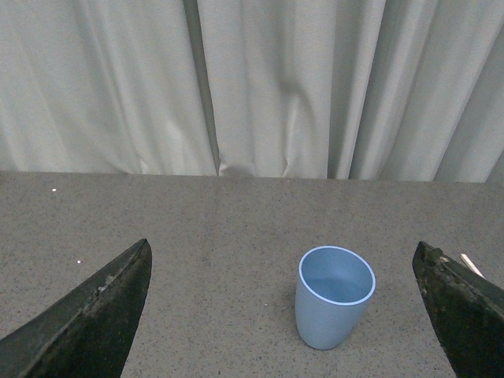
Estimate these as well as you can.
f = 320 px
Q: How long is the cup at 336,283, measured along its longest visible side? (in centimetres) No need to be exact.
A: Approximately 12 centimetres
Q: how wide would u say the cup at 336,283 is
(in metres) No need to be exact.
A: Approximately 0.07 metres
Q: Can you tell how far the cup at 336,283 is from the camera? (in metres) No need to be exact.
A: Approximately 0.38 metres
